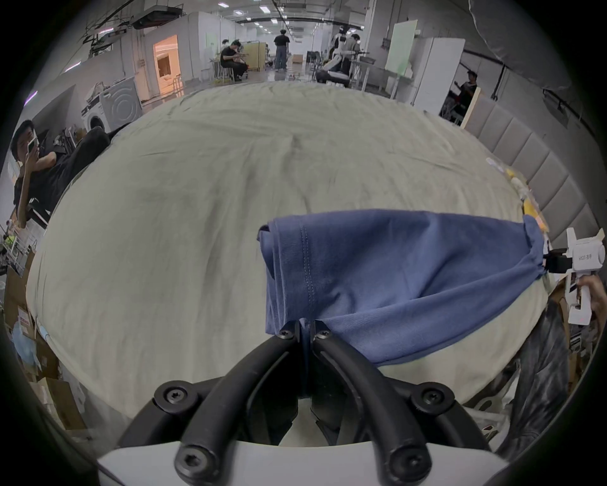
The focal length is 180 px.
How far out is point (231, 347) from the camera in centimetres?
10.4

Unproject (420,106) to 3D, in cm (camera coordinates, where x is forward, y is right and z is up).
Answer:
(208.2, 202.9, 238.7)

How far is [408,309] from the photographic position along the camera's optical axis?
0.114m

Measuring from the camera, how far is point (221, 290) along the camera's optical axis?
0.124m

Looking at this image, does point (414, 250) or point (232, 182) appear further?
point (232, 182)

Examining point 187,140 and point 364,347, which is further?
point 187,140

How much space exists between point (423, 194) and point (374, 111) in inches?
15.84

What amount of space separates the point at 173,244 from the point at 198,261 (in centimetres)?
3.7

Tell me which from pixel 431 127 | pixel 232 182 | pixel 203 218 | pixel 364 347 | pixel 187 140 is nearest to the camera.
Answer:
pixel 364 347

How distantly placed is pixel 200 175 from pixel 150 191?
0.252 ft

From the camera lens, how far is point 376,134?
30.8cm

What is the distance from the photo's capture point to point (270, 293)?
126 millimetres

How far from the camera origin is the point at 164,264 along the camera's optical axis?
128 millimetres

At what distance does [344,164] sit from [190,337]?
25.7 centimetres

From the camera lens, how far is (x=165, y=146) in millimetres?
242

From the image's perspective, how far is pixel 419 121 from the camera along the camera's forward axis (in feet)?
1.576

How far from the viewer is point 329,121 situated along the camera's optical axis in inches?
12.48

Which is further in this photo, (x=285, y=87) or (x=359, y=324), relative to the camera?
(x=285, y=87)

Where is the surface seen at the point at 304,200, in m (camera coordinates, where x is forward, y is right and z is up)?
(0.181, 0.001, 0.045)

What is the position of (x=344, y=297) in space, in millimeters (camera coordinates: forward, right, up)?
(127, 30, -40)

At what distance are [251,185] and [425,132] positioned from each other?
22.37 inches

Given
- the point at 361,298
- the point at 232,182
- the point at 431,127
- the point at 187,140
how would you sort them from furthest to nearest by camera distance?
1. the point at 431,127
2. the point at 187,140
3. the point at 232,182
4. the point at 361,298

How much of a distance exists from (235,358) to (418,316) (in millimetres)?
136
